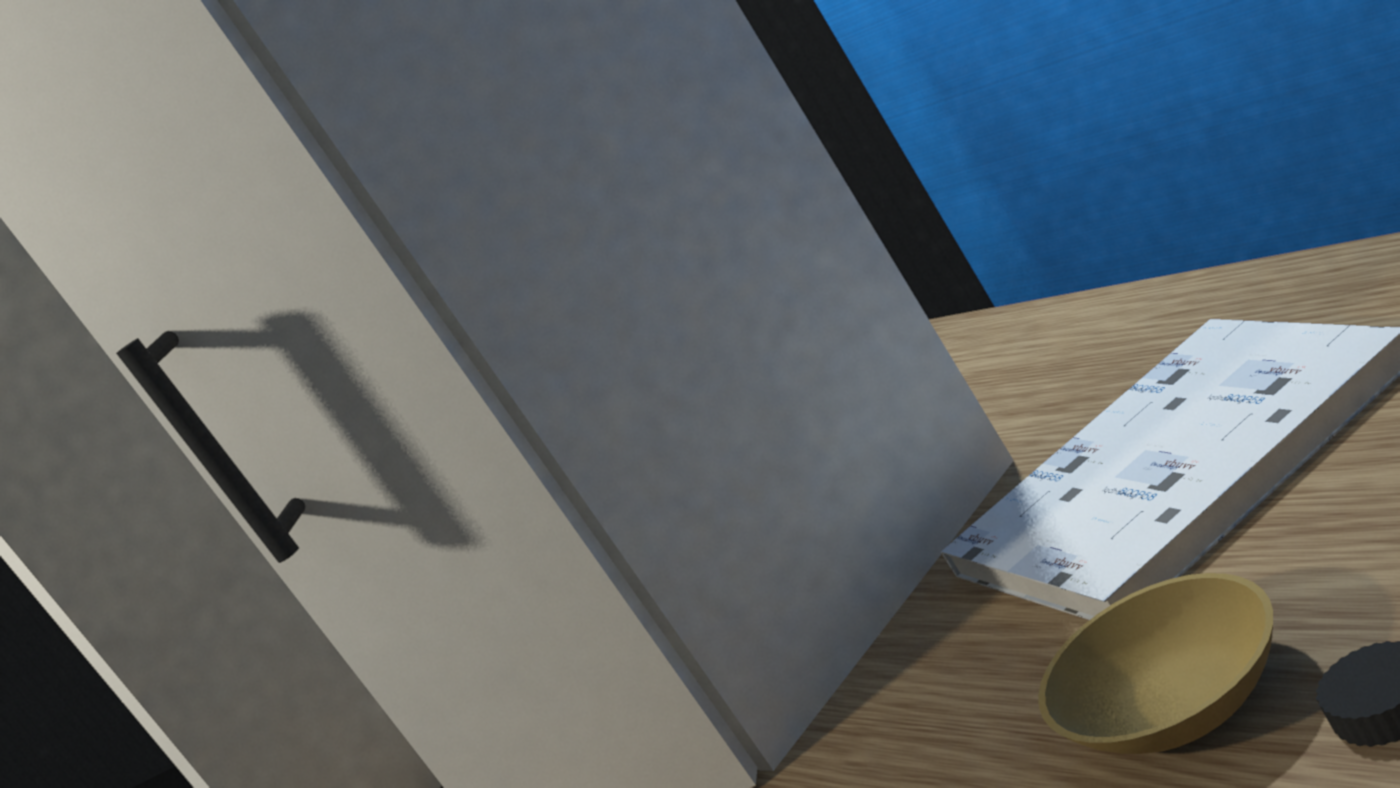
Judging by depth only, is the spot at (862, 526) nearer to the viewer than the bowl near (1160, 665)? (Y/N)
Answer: N
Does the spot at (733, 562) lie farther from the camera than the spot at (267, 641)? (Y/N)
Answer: N
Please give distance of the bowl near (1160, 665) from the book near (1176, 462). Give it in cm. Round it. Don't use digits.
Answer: fourteen centimetres
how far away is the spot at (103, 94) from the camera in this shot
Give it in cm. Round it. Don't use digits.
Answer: sixty-nine centimetres
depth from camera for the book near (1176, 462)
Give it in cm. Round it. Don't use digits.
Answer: seventy-nine centimetres
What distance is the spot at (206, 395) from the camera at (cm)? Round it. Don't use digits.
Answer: seventy-four centimetres
